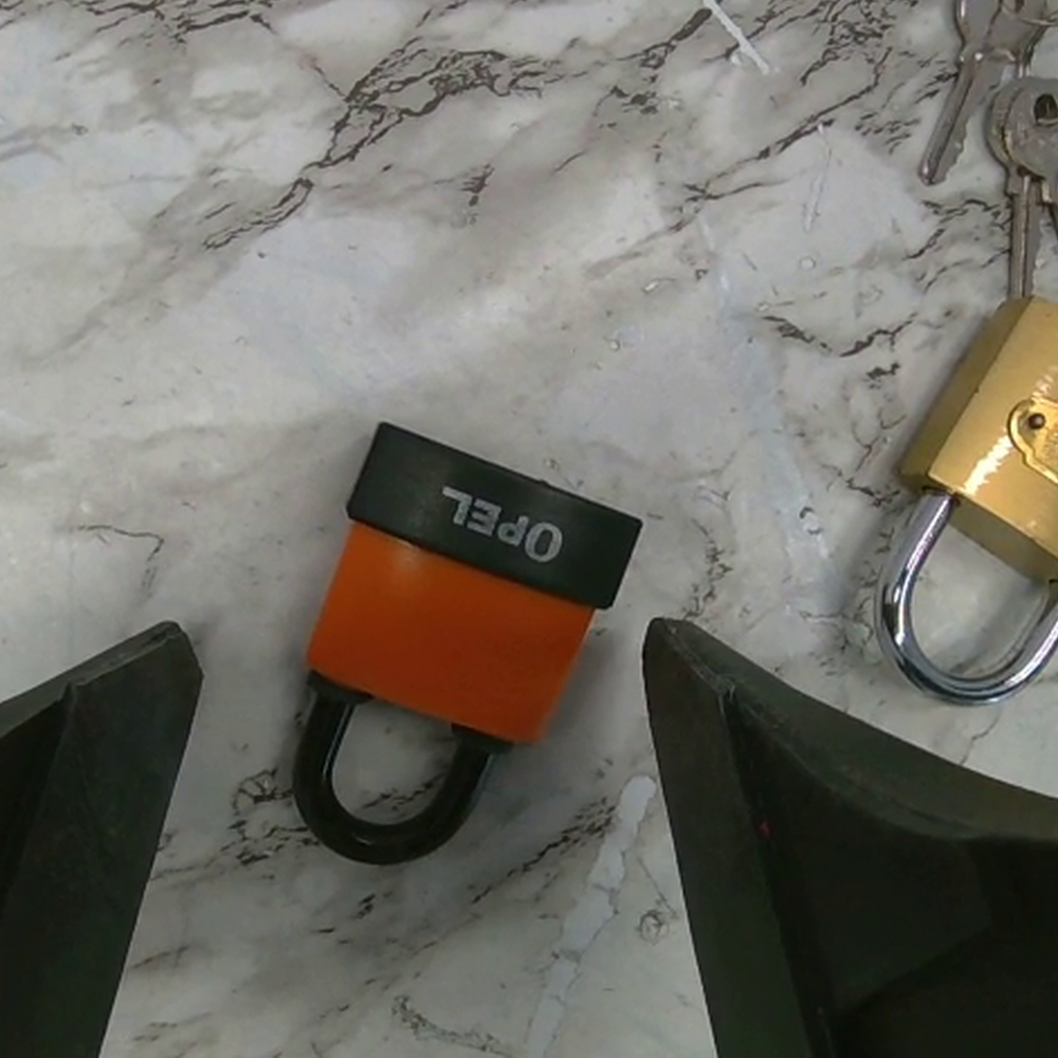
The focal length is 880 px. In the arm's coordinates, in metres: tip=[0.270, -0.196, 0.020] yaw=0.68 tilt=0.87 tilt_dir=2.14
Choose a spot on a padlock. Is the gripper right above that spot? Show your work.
Padlock: pixel (1038, 457)
Where the gripper would land: (417, 640)
Gap right in the image: about 0.111 m
Gap up in the image: about 0.030 m
Image right, in the arm's axes = (cos(yaw), sin(yaw)) = (cos(0.68), sin(0.68)) = (0.778, 0.629)
Image up, in the arm's axes = (-sin(yaw), cos(yaw)) = (-0.629, 0.778)
Move = gap right * image right + gap up * image up = 0.111 * (0.778, 0.629) + 0.030 * (-0.629, 0.778) = (0.067, 0.093) m
Target = tip + move = (0.270, -0.196) + (0.067, 0.093) = (0.337, -0.103) m
Length of the move = sqrt(0.067^2 + 0.093^2) = 0.115 m
Lined up (within 0.02 m)? 0.115 >= 0.02, so no
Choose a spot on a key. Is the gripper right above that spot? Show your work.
Key: pixel (993, 34)
Where the gripper would land: (417, 640)
Gap right in the image: about 0.113 m
Gap up in the image: about 0.113 m
Image right, in the arm's axes = (cos(yaw), sin(yaw)) = (cos(0.68), sin(0.68)) = (0.778, 0.629)
Image up, in the arm's axes = (-sin(yaw), cos(yaw)) = (-0.629, 0.778)
Move = gap right * image right + gap up * image up = 0.113 * (0.778, 0.629) + 0.113 * (-0.629, 0.778) = (0.017, 0.159) m
Target = tip + move = (0.270, -0.196) + (0.017, 0.159) = (0.287, -0.037) m
Length of the move = sqrt(0.017^2 + 0.159^2) = 0.160 m
Lined up (within 0.02 m)? 0.160 >= 0.02, so no
